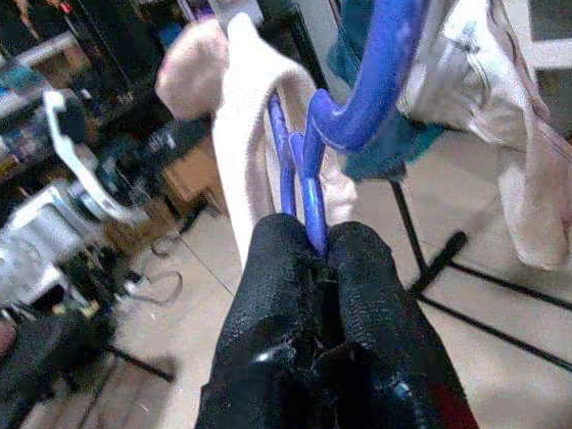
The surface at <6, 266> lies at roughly thirteen inches from the camera.
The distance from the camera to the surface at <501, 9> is twenty inches.
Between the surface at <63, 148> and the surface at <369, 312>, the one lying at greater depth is the surface at <63, 148>.
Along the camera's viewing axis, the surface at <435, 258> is forty-two inches out.
